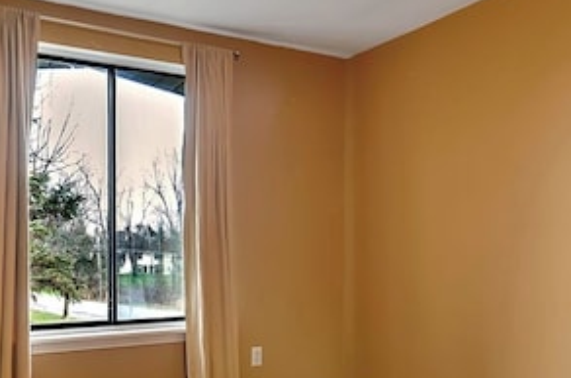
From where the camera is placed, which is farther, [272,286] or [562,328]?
[272,286]

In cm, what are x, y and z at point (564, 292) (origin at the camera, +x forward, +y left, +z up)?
(283, -128, -51)

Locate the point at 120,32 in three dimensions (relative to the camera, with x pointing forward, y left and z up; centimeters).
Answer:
(311, 97, 89)

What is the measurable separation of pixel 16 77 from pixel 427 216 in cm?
250

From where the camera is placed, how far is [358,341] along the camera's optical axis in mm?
3887

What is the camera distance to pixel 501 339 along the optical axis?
3.05m

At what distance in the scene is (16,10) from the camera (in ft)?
8.88

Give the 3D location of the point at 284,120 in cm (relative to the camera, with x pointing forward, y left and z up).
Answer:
(381, 4, 45)

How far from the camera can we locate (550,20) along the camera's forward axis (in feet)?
9.88

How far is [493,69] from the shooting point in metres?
3.24

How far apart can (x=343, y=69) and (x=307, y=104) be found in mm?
436

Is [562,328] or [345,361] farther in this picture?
[345,361]

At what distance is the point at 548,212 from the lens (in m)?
2.93

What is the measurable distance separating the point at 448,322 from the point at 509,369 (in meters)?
0.42

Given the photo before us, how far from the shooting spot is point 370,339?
3794 mm

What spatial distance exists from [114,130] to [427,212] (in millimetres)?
1970

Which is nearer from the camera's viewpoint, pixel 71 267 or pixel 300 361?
pixel 71 267

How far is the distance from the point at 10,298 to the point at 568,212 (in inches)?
108

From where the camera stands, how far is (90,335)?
9.40 feet

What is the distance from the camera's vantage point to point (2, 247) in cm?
250

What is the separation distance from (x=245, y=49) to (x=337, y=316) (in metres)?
1.94
